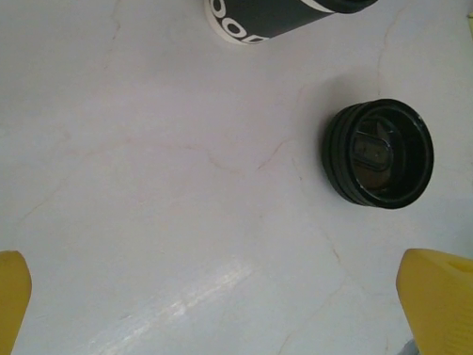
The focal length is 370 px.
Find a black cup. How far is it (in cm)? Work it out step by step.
Position in the image: (378, 149)
Opposite edges: (322, 154), (433, 154)
Apparent size = 433 - 322 = 111 px
Actual size ≈ 9.4 cm
Depth = focal length × actual size / apparent size = 370 × 9.4 / 111 = 31.3 cm
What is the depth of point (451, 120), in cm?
43.2
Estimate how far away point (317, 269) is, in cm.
31.0
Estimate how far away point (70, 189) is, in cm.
22.7
